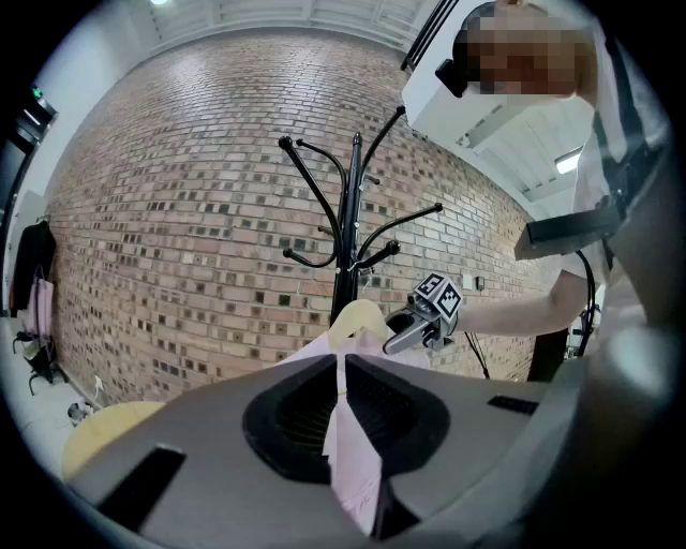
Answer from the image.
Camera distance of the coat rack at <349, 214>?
That's 34.1 cm.
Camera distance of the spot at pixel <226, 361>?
That's 53.6 cm.
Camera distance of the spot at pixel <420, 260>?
That's 84.9 cm.
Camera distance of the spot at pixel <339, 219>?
That's 34.9 cm.
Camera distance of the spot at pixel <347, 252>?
That's 32.2 cm.
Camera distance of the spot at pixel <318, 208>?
That's 71.3 cm.
